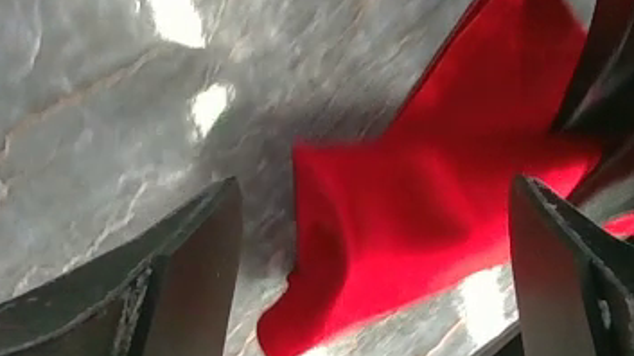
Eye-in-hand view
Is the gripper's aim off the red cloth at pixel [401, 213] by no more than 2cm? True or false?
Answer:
False
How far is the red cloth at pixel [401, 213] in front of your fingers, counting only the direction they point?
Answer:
About 1.6cm
